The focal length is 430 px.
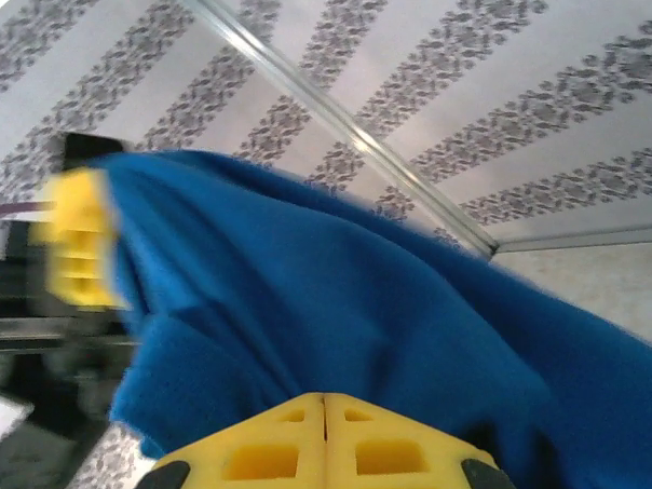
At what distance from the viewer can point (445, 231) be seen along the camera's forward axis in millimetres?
879

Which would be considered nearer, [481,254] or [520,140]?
[520,140]

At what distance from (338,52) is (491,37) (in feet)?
0.862

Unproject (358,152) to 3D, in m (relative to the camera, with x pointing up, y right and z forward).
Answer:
(0.179, 0.064, 0.838)

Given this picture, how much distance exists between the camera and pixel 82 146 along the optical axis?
0.248 meters

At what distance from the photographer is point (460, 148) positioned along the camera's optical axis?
69.6cm

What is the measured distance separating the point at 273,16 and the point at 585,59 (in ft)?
1.562

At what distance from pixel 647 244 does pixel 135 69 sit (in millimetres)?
820

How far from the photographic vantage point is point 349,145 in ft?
2.728

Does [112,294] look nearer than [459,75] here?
Yes

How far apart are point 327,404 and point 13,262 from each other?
0.658ft

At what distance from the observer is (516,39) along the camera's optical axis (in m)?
0.474

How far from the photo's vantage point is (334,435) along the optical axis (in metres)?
0.070

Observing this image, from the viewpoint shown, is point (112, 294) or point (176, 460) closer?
point (176, 460)

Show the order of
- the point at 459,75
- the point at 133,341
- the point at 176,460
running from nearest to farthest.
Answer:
the point at 176,460 → the point at 133,341 → the point at 459,75

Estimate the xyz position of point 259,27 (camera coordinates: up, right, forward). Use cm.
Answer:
(38.2, -11.7, 75.0)

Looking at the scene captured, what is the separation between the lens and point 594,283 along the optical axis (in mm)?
562

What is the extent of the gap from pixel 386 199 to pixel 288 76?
29.8cm

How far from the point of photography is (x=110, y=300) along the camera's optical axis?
190 millimetres

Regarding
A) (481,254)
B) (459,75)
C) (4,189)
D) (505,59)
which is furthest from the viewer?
(481,254)

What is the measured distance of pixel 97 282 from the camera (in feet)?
0.608

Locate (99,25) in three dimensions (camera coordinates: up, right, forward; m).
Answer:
(0.375, -0.387, 0.722)

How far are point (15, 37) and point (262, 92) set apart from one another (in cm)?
40.6
